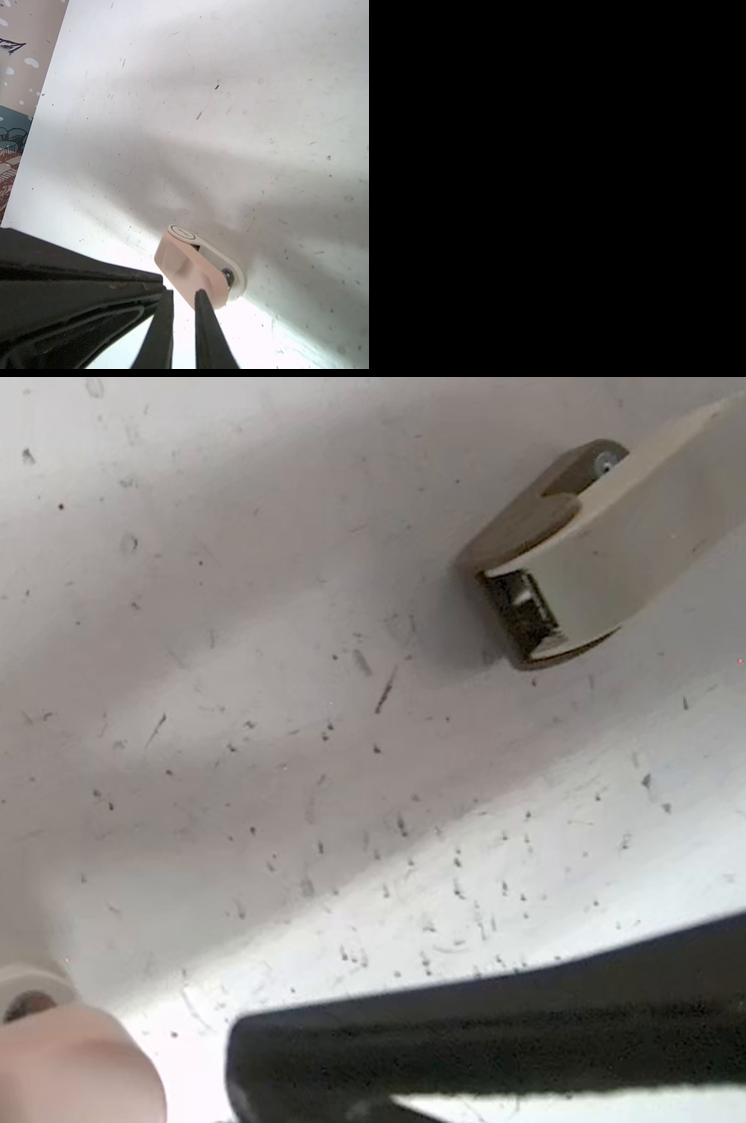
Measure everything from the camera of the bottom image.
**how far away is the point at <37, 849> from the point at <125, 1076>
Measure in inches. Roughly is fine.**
2

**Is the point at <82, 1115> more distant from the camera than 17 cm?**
no

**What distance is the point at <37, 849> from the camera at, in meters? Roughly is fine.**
0.14

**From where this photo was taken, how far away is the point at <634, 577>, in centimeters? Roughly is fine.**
20

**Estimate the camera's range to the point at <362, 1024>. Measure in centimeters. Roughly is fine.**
9

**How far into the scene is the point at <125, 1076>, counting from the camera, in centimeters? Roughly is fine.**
11

